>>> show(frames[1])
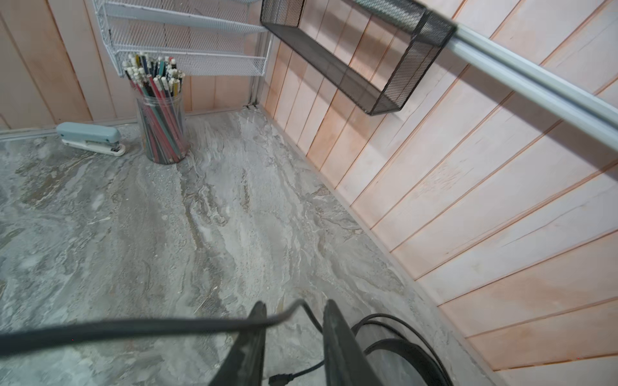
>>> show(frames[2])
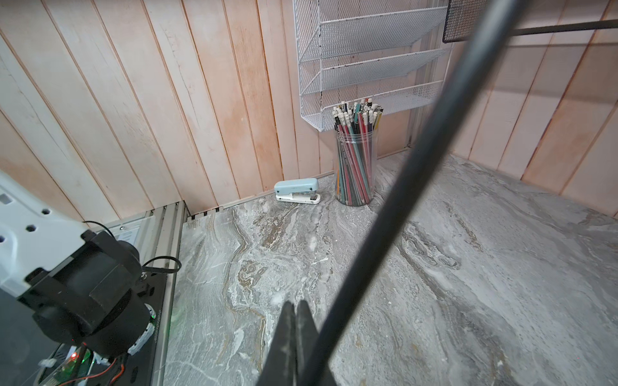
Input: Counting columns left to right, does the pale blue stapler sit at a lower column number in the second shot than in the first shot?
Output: no
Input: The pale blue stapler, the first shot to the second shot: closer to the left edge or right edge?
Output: right edge
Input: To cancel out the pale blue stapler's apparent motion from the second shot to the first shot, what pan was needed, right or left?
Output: left
